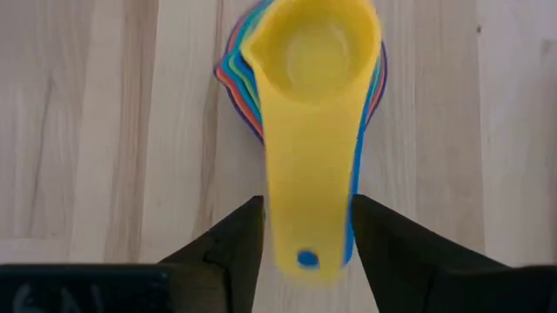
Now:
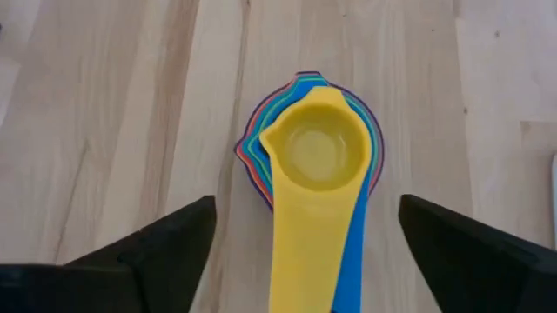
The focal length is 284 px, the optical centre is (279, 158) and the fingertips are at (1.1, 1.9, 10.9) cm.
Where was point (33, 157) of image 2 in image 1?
out of view
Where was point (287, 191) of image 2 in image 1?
[276, 103]
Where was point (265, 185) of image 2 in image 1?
[251, 111]
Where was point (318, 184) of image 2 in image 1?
[315, 95]
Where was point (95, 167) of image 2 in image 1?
[64, 104]
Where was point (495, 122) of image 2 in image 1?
[512, 41]
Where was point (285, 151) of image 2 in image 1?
[271, 59]
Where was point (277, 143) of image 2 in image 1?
[261, 50]
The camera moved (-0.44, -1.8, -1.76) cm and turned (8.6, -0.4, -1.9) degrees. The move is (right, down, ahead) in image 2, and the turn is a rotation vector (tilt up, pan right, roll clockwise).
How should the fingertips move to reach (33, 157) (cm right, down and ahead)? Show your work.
Same point in image 1: out of view, so can't triangulate
Depth ≈ 21.3 cm
Right of the camera ≈ -18.7 cm
Down from the camera ≈ -0.1 cm
Offset = (right, down, depth) - fingertips = (-18.7, -0.1, 21.3) - (1.1, 1.9, 10.9) = (-19.8, -2.0, 10.4) cm
Between the fingers? no
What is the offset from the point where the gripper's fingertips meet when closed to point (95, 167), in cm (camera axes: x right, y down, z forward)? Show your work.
Same point in image 1: (64, 104)
Lens distortion: small
Without the rotation = (64, 104) rotated by (-8.6, 0.4, 1.9) degrees = (72, 141)
Parallax in y = 141 - 167 = -26 px
Pixels from centre = 141 - 158 = -17 px
Depth = (focal length · move down - pixels from centre · move ahead) / parallax = (284 · (-1.8) - (-17) · (-1.76)) / (-26) = (-511.2 - 29.92) / (-26) = -541.12 / (-26) = 20.8 cm
Right of the camera = (x - centre x) · depth / focal length = (95 - 279) · 20.8 / 284 = -13.5 cm
Down from the camera = (y - centre y) · depth / focal length = (167 - 158) · 20.8 / 284 = 0.7 cm
Offset = (right, down, depth) - fingertips = (-13.5, 0.7, 20.8) - (1.1, 1.9, 10.9) = (-14.6, -1.2, 9.9) cm
Between the fingers? no
